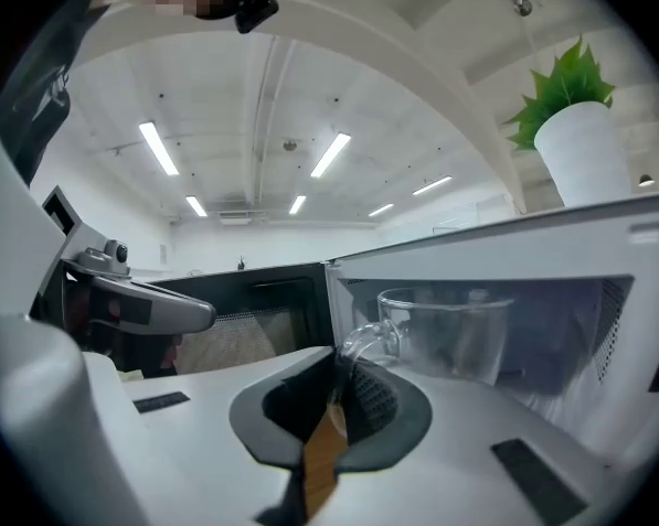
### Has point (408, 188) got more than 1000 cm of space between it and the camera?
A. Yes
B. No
B.

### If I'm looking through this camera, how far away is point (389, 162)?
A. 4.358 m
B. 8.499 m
A.

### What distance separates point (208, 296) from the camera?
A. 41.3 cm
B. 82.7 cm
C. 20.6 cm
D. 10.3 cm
C.

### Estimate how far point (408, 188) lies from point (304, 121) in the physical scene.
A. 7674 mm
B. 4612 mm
B.

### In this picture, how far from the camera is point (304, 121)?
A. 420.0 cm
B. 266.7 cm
B.

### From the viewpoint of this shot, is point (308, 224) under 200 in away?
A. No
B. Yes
A.

